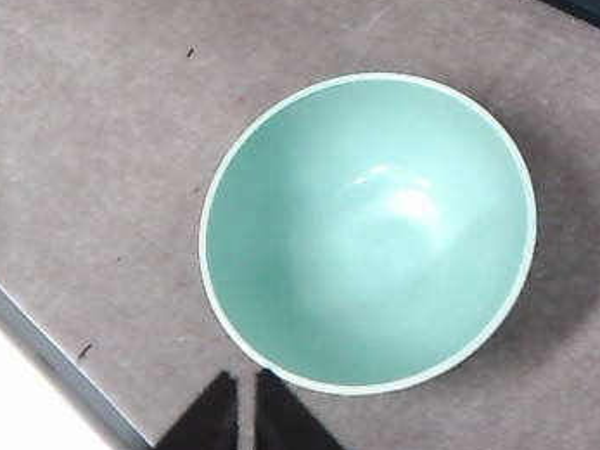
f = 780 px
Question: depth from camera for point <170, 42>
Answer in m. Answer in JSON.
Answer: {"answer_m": 0.400}

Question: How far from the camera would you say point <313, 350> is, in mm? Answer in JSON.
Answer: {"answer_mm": 293}

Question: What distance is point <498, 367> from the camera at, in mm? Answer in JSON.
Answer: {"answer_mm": 303}

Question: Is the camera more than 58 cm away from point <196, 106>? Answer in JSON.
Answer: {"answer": false}

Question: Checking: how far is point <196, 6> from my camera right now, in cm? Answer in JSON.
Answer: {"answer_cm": 40.3}

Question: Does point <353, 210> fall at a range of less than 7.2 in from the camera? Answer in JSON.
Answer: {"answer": false}

